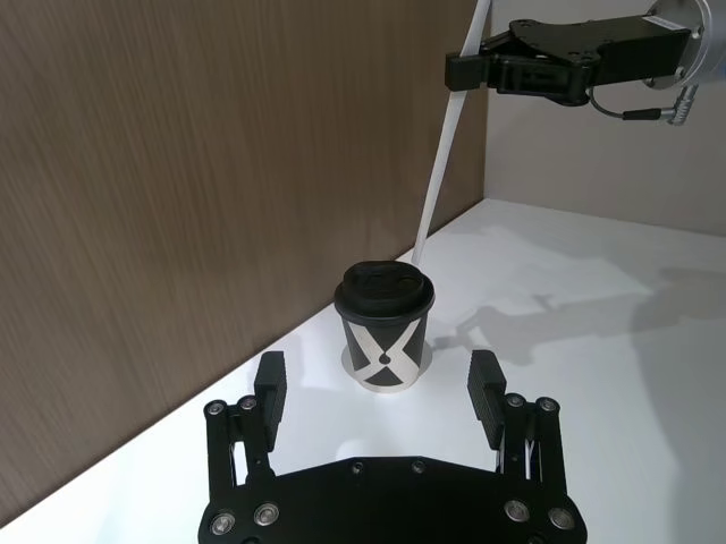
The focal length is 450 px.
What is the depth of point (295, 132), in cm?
46.0
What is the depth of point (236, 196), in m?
0.423
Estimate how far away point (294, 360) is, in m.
0.477
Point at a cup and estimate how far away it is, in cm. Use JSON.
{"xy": [386, 329], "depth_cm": 37.3}
